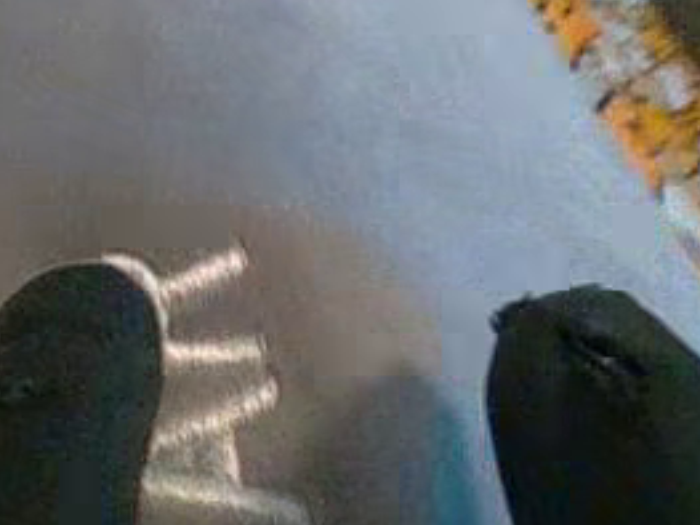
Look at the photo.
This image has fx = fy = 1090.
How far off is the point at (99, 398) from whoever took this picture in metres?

Its depth is about 0.079 m.

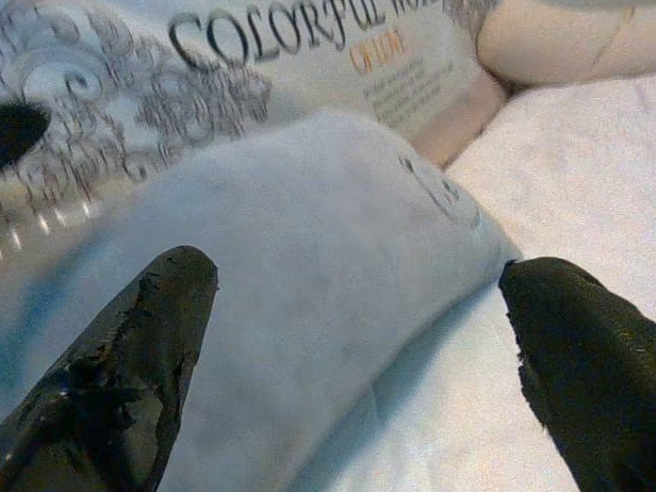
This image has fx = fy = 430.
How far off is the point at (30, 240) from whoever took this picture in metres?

Its depth is about 0.305 m.

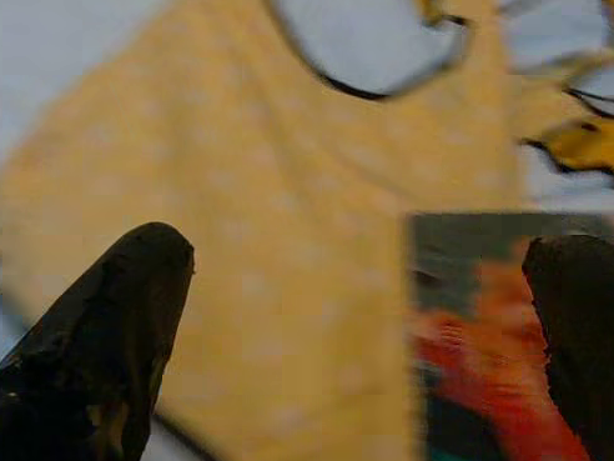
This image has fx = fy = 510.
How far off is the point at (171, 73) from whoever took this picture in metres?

Its depth is about 0.266 m.

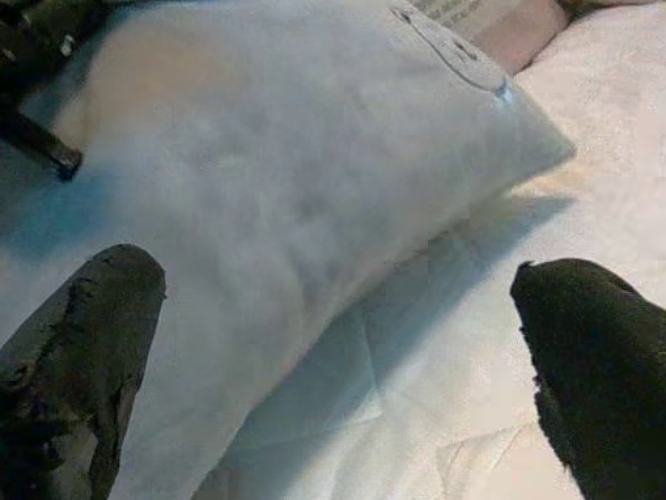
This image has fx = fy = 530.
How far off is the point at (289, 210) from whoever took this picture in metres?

Its depth is about 0.261 m.

